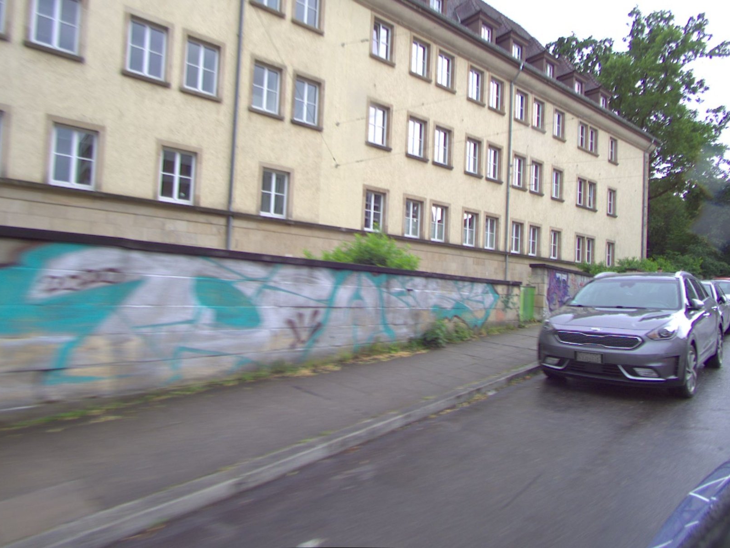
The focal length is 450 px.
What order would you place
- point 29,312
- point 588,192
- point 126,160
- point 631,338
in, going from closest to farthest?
1. point 29,312
2. point 631,338
3. point 126,160
4. point 588,192

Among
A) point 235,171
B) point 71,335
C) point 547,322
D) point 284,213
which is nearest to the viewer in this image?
point 71,335

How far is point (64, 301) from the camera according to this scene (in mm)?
3987

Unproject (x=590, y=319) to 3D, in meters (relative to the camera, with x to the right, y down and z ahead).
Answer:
(3.00, 0.58, 6.24)

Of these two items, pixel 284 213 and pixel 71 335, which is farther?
pixel 284 213

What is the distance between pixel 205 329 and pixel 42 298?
5.39ft

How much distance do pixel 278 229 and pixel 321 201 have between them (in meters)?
2.34

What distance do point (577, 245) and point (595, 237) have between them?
2818 mm

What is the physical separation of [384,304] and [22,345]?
4.94 meters

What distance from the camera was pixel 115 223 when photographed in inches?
540

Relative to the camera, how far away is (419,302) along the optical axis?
8182 mm

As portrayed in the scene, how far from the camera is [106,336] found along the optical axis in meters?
4.26

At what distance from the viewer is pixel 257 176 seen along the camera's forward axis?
16.8 meters

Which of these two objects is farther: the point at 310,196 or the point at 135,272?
the point at 310,196

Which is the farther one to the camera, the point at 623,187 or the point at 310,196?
the point at 623,187

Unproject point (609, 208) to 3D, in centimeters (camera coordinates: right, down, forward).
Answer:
(1768, -461, 3389)

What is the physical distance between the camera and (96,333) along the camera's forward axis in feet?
13.7

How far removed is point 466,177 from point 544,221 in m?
7.63

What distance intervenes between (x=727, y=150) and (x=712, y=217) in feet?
21.4

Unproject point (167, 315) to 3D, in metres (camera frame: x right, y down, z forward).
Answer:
(-2.10, 0.42, 4.71)

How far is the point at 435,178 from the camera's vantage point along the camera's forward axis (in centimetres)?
2265

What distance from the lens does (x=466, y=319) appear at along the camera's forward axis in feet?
31.1

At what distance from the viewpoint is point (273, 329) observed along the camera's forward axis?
18.8 feet
